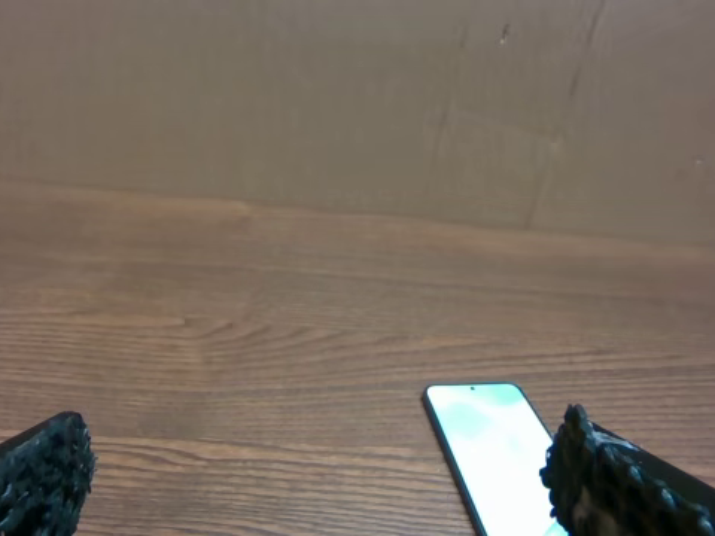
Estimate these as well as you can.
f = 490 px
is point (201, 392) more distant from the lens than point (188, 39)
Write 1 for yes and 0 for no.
0
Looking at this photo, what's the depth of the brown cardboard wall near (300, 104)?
0.568 meters.
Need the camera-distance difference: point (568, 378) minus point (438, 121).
-0.193 meters.
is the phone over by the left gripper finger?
No, it's by the right one.
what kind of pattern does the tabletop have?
It has a streaky brown wood grain pattern.
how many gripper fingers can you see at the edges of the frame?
Two gripper fingers
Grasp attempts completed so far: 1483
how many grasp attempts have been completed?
1483 grasp attempts have been completed so far.
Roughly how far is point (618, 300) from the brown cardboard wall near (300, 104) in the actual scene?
0.415 meters.
